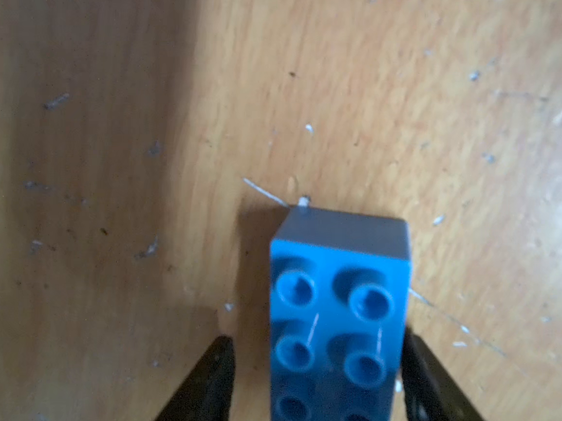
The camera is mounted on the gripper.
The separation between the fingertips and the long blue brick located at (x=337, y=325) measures 1.0 in.
